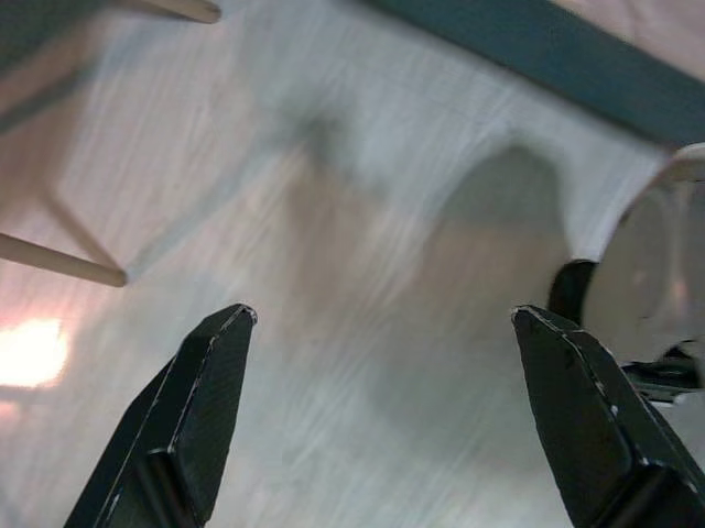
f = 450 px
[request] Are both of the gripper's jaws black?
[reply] Yes, both are black.
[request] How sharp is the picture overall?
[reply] It is rather soft and grainy, with the floor looking blurry.
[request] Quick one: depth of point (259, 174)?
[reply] 0.555 m
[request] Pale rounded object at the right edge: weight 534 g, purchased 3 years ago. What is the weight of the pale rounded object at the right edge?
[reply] 534 g
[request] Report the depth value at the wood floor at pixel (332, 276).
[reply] 0.546 m
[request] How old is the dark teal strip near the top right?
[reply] The photo can't show how old the strip is.
